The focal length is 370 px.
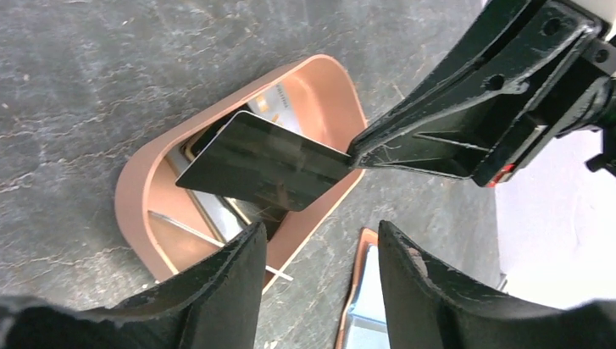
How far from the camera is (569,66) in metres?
0.173

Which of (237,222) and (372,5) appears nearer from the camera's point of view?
(237,222)

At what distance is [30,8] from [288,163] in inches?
5.36

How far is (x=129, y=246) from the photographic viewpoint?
201 millimetres

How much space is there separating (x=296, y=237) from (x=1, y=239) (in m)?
0.154

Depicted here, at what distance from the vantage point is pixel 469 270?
24.12 inches

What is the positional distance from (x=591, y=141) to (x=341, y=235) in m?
0.580

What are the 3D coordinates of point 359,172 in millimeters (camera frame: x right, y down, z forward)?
(41, -1, 290)

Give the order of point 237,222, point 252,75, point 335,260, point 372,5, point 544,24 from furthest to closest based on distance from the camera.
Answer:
1. point 372,5
2. point 335,260
3. point 252,75
4. point 237,222
5. point 544,24

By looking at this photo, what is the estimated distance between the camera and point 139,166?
177mm

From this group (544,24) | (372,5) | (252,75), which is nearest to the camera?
(544,24)

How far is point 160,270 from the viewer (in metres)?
0.184

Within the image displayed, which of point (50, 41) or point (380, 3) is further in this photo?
point (380, 3)

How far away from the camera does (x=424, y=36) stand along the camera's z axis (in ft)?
1.621

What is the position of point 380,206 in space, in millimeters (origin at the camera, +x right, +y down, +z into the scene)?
(80, 35, 397)

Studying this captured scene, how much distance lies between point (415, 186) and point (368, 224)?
0.118m

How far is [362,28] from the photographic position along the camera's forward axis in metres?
0.378

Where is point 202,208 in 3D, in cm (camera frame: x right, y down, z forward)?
(-6.4, 2.1, 22.6)

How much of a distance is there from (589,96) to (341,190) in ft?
0.526

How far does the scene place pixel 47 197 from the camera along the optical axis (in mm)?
175

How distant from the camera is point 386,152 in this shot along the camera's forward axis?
0.643 feet

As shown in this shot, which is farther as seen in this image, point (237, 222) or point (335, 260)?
point (335, 260)

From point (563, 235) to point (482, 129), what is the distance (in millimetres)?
656
